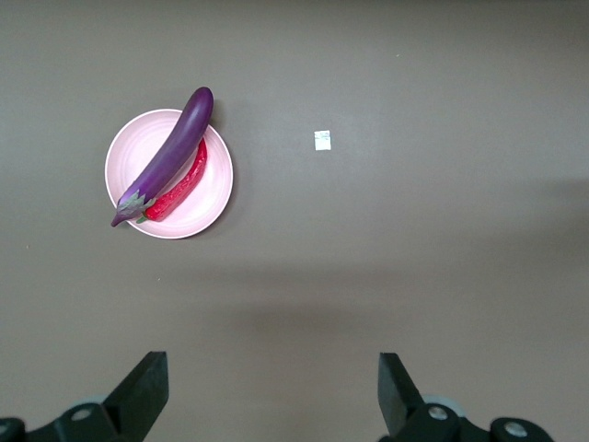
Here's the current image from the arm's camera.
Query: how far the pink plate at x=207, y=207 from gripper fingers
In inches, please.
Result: About 17 inches.
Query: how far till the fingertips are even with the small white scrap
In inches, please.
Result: 16 inches forward.
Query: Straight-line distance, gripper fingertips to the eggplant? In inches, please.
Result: My estimate: 17 inches.
